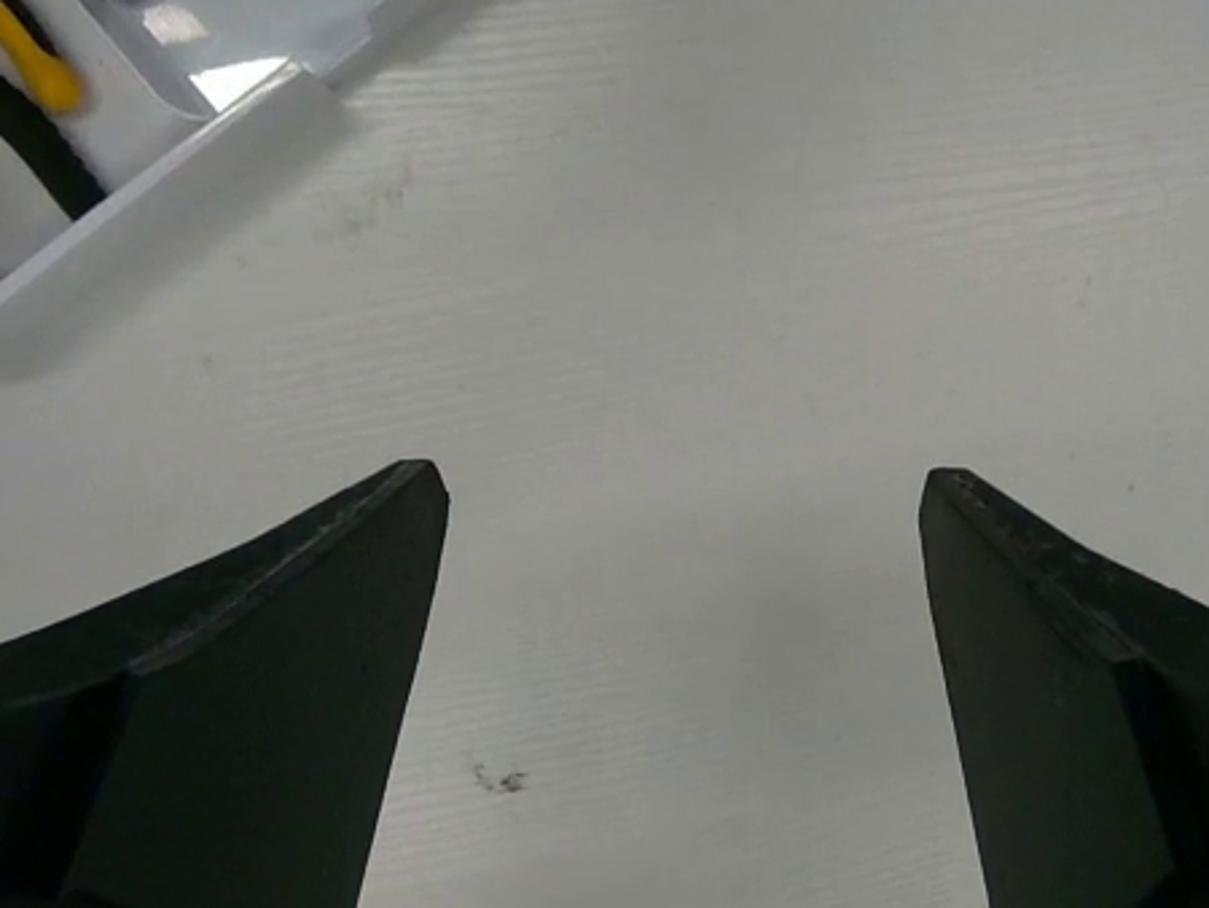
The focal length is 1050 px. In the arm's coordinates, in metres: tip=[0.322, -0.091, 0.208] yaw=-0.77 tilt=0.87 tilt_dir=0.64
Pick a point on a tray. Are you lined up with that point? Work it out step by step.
Tray: at (409, 17)
Spot straight below the gripper: (596, 407)
Error right in the picture ≈ -0.055 m
Error up in the picture ≈ 0.116 m
Picture right, in the arm's axes = (cos(yaw), sin(yaw)) = (cos(-0.77), sin(-0.77)) = (0.718, -0.696)
Picture up, in the arm's axes = (-sin(yaw), cos(yaw)) = (0.696, 0.718)
Move = error right × picture right + error up × picture up = -0.055 × (0.718, -0.696) + 0.116 × (0.696, 0.718) = (0.041, 0.122) m
New position = tip + move = (0.322, -0.091) + (0.041, 0.122) = (0.363, 0.031) m
Length of the move = √(0.041² + 0.122²) = 0.129 m
Lined up (within 0.02 m)? 0.129 ≥ 0.02, so no
